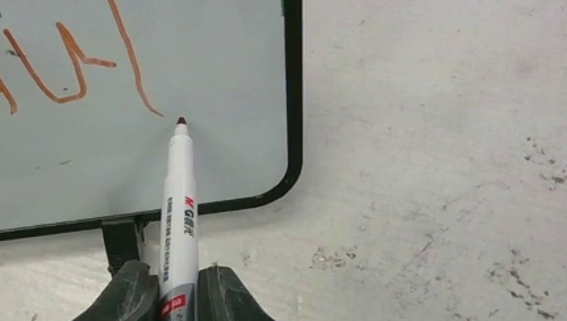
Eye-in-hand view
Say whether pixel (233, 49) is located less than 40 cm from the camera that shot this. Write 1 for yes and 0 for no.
1

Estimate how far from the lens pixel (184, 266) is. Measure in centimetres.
I'd estimate 13.4 cm.

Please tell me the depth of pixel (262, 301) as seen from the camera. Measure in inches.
It's about 9.3 in away.

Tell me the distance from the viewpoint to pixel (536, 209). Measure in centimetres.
26.0 cm or so.

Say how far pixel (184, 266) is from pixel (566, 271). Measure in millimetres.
Roughly 181 mm in a straight line.

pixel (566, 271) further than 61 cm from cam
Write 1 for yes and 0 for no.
0

